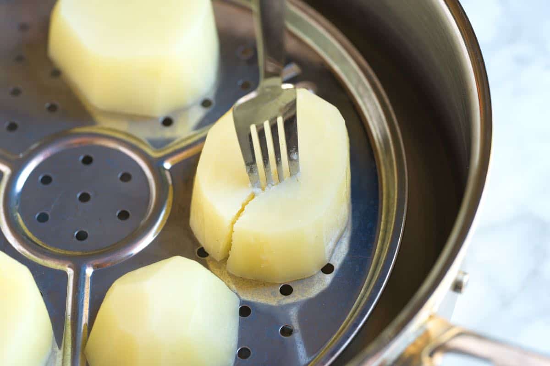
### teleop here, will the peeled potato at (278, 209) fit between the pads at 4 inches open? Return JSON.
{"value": true}

